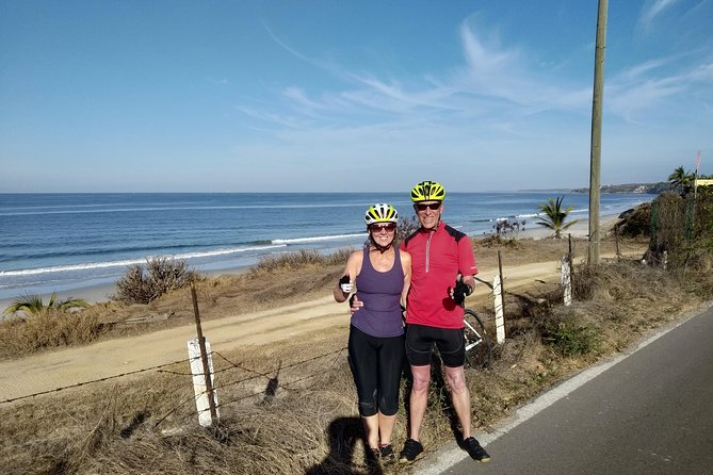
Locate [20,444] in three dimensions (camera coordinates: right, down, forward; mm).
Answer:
(-3237, 1999, 4430)

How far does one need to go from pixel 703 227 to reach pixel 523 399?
9.70 metres

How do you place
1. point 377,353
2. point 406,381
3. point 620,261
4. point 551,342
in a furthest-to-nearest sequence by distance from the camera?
point 620,261 → point 551,342 → point 406,381 → point 377,353

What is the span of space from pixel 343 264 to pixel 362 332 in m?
13.8

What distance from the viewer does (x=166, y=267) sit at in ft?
44.5

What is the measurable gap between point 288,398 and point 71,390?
12.0 feet

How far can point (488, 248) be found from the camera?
19406 millimetres

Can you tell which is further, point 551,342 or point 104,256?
point 104,256

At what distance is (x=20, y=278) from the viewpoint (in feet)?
73.7

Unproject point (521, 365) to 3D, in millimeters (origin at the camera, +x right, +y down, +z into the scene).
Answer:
(1853, 1440, 5152)

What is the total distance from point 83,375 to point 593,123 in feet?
32.5

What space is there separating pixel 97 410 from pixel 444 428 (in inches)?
158

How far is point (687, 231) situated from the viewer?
1078cm

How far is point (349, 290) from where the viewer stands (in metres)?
3.05

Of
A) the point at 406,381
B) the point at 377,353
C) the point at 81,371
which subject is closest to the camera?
the point at 377,353

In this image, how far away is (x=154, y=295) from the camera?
12703 mm

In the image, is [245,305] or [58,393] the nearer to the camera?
[58,393]

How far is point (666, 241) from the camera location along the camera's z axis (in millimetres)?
10430

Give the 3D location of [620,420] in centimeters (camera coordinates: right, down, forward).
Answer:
(226, 156, 392)

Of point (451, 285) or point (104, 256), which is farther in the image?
point (104, 256)

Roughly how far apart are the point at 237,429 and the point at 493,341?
4.01 m

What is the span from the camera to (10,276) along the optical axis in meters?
23.0

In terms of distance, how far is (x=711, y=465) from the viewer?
10.5 feet
